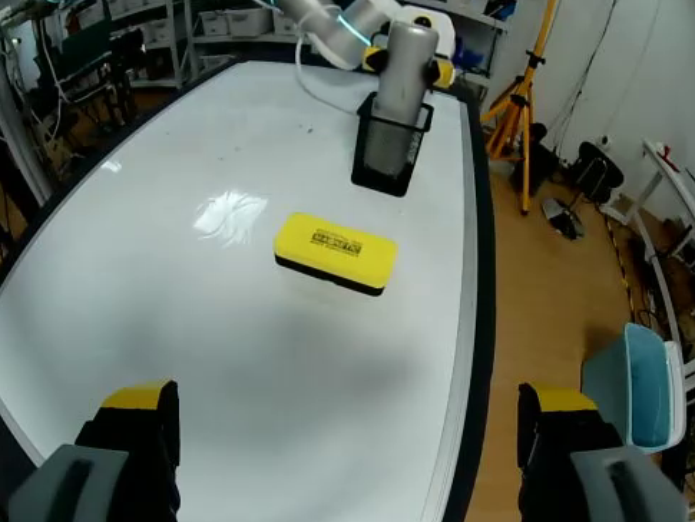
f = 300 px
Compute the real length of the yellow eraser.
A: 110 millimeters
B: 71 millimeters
A
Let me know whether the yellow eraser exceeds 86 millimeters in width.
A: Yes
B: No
B
